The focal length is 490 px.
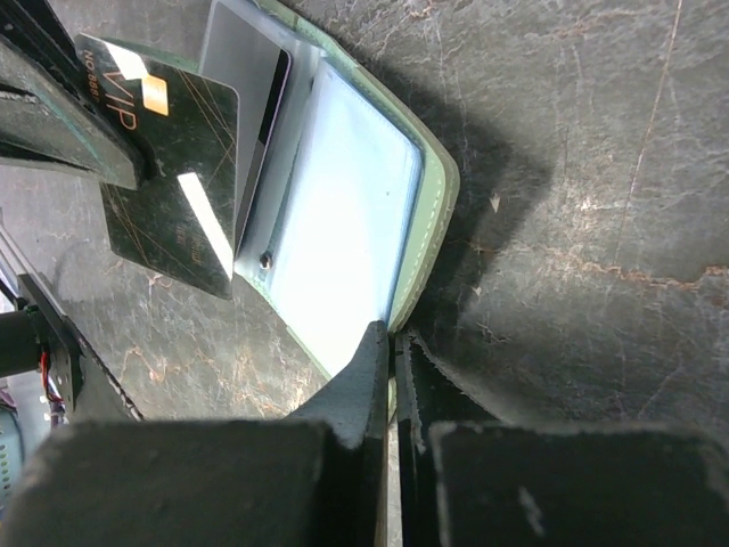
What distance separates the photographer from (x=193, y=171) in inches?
6.35

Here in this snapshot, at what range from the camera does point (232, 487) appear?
3.2 centimetres

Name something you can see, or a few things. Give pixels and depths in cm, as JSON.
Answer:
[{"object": "card holder", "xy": [358, 234], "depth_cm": 14.9}, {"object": "black card", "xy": [172, 170], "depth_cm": 16.5}]

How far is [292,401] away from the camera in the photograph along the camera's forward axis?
0.684ft

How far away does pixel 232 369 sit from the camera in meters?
0.244

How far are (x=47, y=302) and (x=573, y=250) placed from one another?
56.1cm

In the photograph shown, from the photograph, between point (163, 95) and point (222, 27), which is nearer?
point (163, 95)

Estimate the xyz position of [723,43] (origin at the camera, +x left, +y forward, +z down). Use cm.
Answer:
(-6.5, 8.4, -4.2)

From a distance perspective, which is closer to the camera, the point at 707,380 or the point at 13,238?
the point at 707,380

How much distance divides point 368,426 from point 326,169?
0.103 meters

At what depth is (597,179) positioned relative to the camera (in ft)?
0.343

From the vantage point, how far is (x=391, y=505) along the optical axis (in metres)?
0.078

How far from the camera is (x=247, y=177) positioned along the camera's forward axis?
0.602 feet

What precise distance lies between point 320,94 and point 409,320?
76 millimetres

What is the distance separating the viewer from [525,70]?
11.3 centimetres

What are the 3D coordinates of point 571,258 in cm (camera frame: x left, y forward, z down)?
(-4.8, 11.1, -0.4)

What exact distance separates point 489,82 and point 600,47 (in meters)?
0.028

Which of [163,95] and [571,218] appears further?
[163,95]
